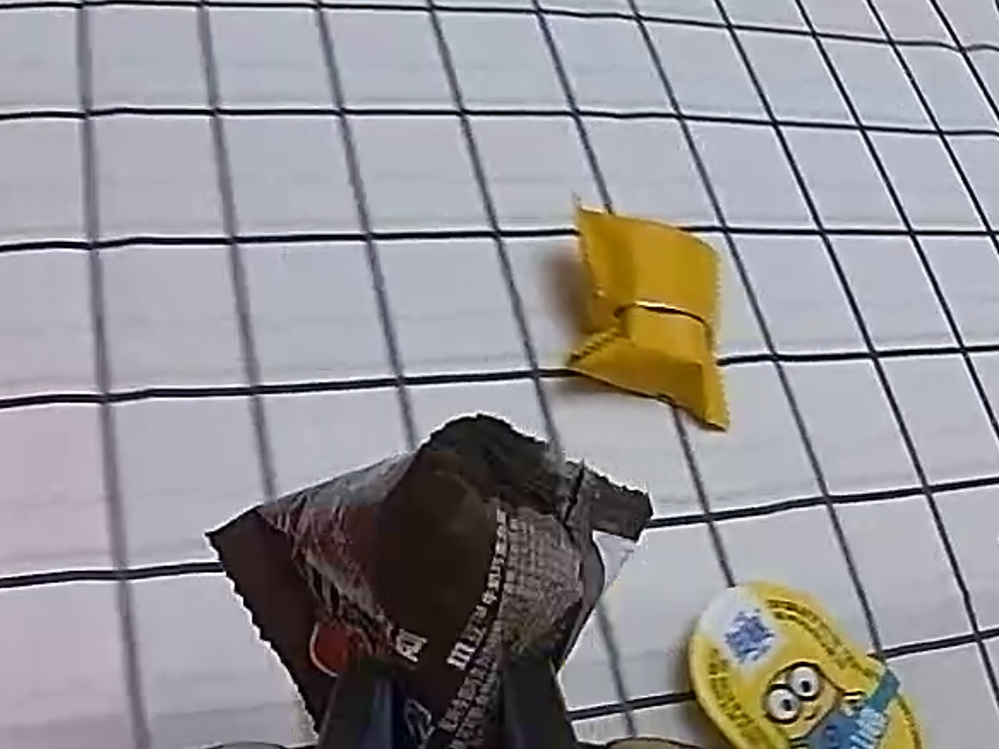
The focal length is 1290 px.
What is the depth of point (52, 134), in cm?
34.8
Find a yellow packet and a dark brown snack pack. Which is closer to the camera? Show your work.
Yellow packet: pixel (650, 276), depth: about 34.3 cm
Dark brown snack pack: pixel (460, 556), depth: about 14.4 cm
Comparison: 14.4 < 34.3
Answer: dark brown snack pack
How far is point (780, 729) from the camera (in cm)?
29.6
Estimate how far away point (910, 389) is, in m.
0.379
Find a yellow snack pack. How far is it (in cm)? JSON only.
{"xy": [821, 717], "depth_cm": 30.0}
